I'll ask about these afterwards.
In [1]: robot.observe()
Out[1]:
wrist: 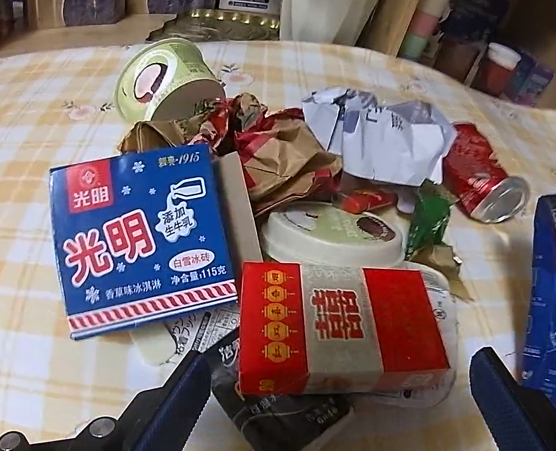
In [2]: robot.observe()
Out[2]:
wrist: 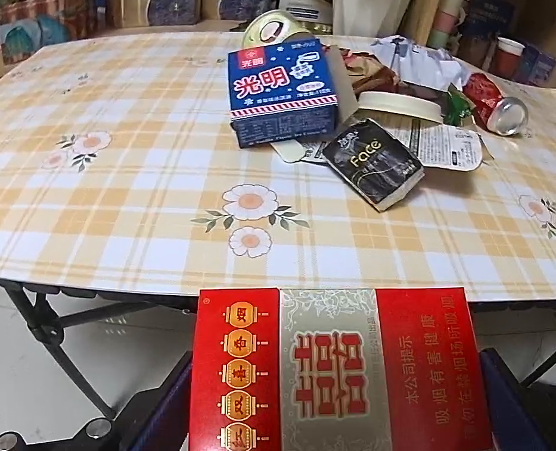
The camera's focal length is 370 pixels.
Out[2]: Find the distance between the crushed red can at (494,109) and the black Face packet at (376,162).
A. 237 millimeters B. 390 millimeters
A
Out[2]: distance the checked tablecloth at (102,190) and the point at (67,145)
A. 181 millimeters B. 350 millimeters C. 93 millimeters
C
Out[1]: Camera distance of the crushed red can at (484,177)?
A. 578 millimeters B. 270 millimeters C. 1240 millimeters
B
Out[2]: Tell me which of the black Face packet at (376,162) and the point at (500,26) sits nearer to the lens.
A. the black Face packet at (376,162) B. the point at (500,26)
A
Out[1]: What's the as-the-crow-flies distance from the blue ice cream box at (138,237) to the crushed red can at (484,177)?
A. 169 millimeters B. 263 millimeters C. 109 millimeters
B
